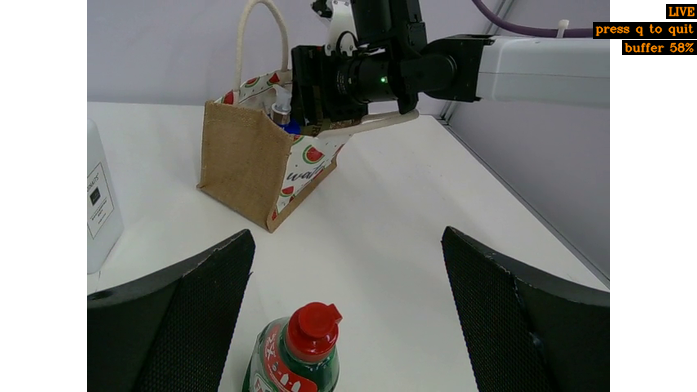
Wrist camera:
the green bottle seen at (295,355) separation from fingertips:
8.4 centimeters
